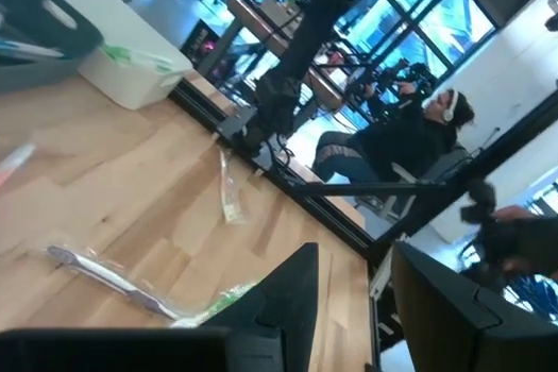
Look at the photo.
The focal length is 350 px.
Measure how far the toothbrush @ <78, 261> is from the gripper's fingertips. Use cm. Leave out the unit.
33.0

